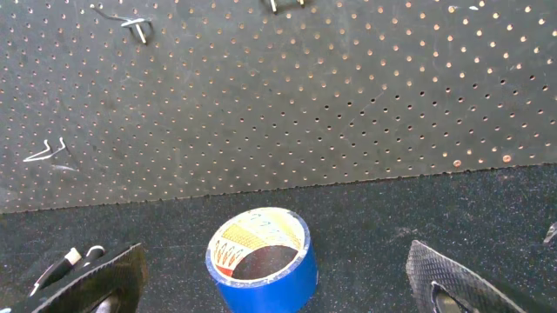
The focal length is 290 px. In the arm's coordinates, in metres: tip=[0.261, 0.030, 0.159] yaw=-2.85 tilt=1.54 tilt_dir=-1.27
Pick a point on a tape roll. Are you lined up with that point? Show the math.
Tape roll: pixel (259, 257)
Going straight down, the gripper lands: below the picture
Gap right in the picture: about -0.052 m
Gap up in the picture: about 0.127 m
Picture right, in the arm's axes = (cos(yaw), sin(yaw)) = (cos(-2.85), sin(-2.85)) = (-0.958, -0.287)
Picture up, in the arm's axes = (-sin(yaw), cos(yaw)) = (0.287, -0.958)
Move = gap right * picture right + gap up * picture up = -0.052 * (-0.958, -0.287) + 0.127 * (0.287, -0.958) = (0.086, -0.107) m
Target = tip + move = (0.261, 0.030) + (0.086, -0.107) = (0.347, -0.077) m
Distance to move = sqrt(0.086^2 + (-0.107)^2) = 0.137 m
Lined up (within 0.02 m)? 0.137 >= 0.02, so no
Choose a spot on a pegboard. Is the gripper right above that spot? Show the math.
Pegboard: pixel (333, 91)
Going straight down, the gripper lands: below the picture
Gap right in the picture: about 0.053 m
Gap up in the picture: about 0.244 m
Picture right, in the arm's axes = (cos(yaw), sin(yaw)) = (cos(-2.85), sin(-2.85)) = (-0.958, -0.287)
Picture up, in the arm's axes = (-sin(yaw), cos(yaw)) = (0.287, -0.958)
Move = gap right * picture right + gap up * picture up = 0.053 * (-0.958, -0.287) + 0.244 * (0.287, -0.958) = (0.019, -0.249) m
Target = tip + move = (0.261, 0.030) + (0.019, -0.249) = (0.280, -0.219) m
Distance to move = sqrt(0.019^2 + (-0.249)^2) = 0.250 m
Lined up (within 0.02 m)? 0.250 >= 0.02, so no
